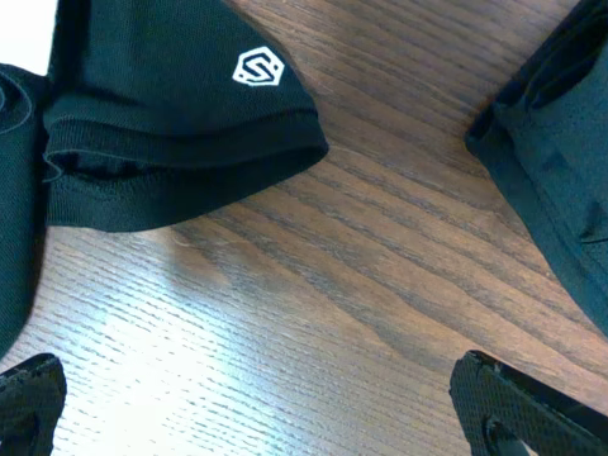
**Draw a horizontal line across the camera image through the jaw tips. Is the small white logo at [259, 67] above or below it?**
above

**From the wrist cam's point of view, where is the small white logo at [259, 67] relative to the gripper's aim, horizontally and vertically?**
0.0 in right and 2.3 in up

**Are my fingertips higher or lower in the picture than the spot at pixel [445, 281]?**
lower

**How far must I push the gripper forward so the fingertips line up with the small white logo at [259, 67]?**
3.7 in

